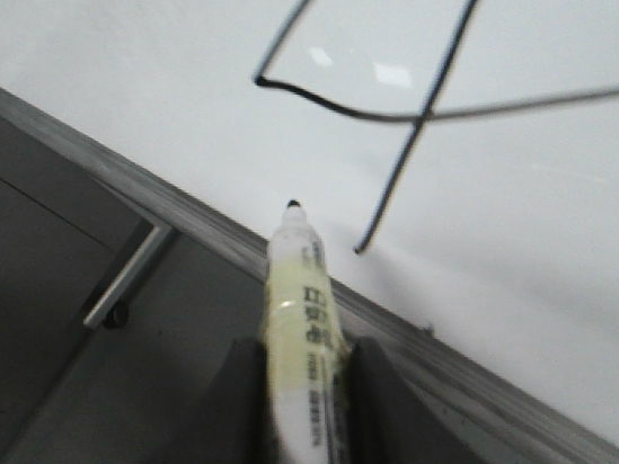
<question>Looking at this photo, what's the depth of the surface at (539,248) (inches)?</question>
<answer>Roughly 6.6 in from the viewpoint.</answer>
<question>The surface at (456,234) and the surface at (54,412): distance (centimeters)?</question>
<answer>Best guess: 138.2 cm.</answer>
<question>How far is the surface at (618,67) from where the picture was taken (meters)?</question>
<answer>Maybe 0.140 m.</answer>
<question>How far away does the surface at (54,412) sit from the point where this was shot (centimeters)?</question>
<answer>132.3 cm or so.</answer>
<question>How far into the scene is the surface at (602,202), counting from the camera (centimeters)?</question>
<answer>15.2 cm from the camera.</answer>
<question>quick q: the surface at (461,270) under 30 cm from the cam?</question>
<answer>Yes</answer>
